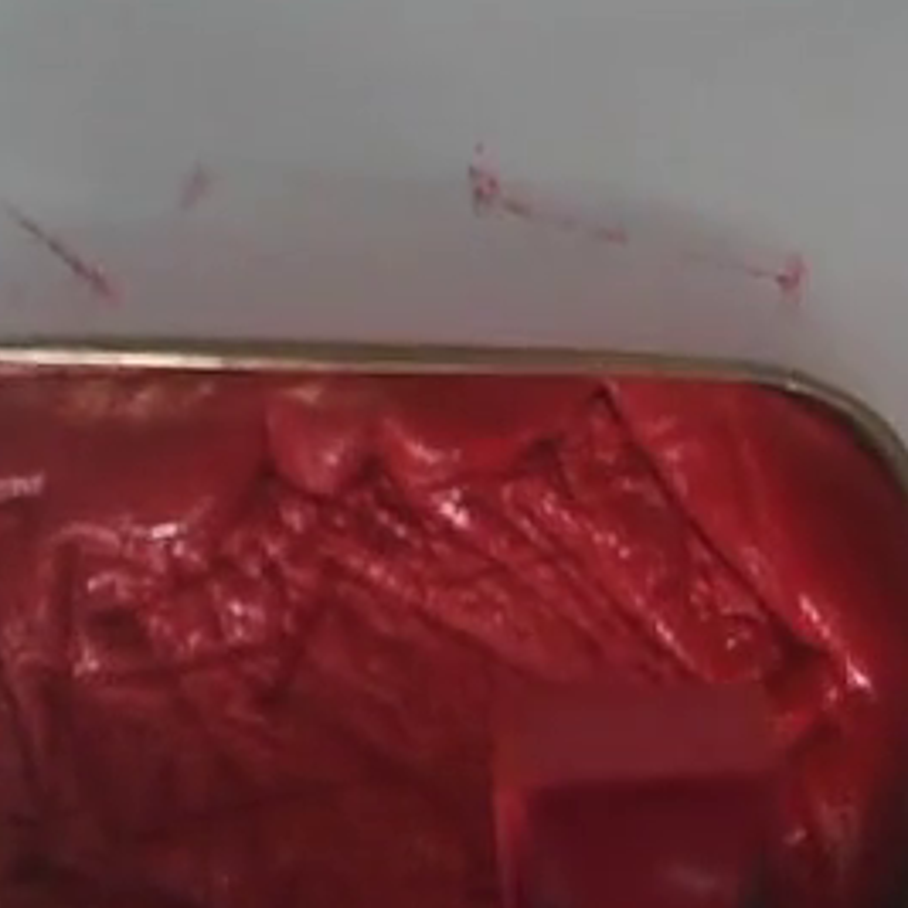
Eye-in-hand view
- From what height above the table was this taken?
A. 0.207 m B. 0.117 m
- A. 0.207 m
